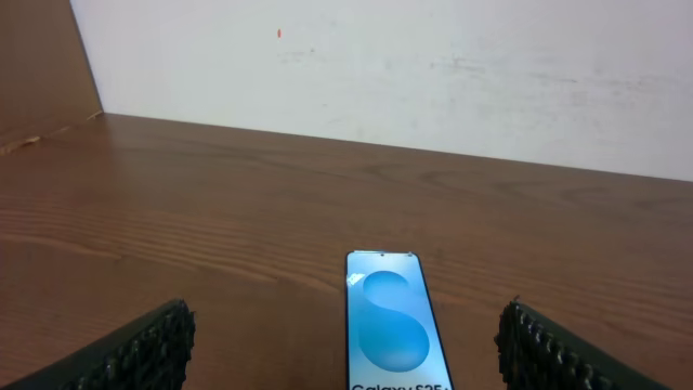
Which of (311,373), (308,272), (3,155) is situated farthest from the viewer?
(3,155)

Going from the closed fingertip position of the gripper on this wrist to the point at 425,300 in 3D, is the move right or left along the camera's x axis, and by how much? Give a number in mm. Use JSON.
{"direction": "right", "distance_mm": 69}

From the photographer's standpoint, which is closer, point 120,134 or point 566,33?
point 566,33

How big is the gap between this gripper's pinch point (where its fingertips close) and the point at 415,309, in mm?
228

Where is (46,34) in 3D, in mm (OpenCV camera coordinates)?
(-470, -250, 540)

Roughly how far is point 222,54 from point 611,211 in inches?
24.96

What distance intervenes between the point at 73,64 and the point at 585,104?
0.84 meters

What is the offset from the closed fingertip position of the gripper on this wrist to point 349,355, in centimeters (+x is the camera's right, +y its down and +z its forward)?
(0.1, 8.7, 17.0)

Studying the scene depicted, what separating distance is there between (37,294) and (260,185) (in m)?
0.25

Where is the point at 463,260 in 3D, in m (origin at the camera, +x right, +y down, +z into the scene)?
(0.123, 0.069, 0.376)

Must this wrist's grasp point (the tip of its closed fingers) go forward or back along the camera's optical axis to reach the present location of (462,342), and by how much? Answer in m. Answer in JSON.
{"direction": "forward", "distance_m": 0.194}

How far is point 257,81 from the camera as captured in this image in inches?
23.52

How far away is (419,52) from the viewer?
0.54 metres

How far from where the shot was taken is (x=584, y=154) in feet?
1.92

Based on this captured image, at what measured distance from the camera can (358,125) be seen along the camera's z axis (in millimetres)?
610

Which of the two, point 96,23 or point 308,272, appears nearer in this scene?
point 308,272

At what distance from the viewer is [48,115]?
0.56 metres

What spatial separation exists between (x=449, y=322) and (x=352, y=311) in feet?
0.28

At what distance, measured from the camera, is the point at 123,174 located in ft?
1.57

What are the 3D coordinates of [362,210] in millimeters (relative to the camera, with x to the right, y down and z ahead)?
(16, 19, 444)

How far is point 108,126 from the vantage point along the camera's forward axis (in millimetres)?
613

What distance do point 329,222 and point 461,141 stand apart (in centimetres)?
31.0

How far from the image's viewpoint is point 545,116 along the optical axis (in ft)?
1.84

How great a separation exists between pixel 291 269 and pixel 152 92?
19.25 inches

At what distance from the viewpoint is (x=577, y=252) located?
39.6 cm

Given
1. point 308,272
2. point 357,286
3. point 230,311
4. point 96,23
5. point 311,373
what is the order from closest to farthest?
point 311,373 → point 230,311 → point 357,286 → point 308,272 → point 96,23

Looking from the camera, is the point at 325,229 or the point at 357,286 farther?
the point at 325,229
